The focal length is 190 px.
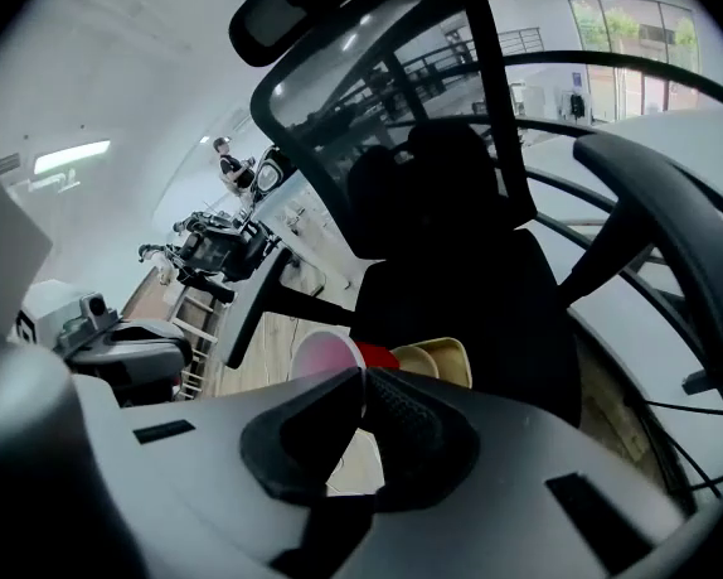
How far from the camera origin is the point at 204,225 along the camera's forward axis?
184.1 centimetres

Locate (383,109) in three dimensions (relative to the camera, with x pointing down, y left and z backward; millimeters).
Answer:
(-333, -40, -263)

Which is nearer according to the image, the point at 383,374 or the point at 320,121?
the point at 383,374

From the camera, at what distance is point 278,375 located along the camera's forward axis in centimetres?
134.4

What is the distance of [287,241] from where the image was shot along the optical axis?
1.02m

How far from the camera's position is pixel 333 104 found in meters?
0.28

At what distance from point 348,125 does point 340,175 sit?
0.378ft

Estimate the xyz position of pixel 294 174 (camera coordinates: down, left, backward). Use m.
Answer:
(-0.548, 0.328, -0.792)

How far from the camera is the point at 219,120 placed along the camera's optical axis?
209.6 cm

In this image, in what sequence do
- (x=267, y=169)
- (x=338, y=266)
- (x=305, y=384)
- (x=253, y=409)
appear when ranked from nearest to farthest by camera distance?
1. (x=253, y=409)
2. (x=305, y=384)
3. (x=267, y=169)
4. (x=338, y=266)

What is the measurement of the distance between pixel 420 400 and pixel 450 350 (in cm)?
28.7

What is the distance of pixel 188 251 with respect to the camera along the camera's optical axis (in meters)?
1.59

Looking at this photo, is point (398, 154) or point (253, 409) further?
point (398, 154)

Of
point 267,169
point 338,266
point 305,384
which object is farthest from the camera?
point 338,266

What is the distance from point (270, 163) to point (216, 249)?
1.52 meters

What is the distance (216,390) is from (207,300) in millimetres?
1833

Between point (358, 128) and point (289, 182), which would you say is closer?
point (358, 128)

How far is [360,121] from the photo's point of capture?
293 millimetres

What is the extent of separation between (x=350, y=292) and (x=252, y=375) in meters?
1.21

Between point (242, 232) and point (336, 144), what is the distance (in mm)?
2160

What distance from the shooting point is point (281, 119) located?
0.32 m

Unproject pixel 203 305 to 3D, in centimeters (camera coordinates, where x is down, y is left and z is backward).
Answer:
(33.3, 278.7, -280.3)

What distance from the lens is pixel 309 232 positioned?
225.8cm
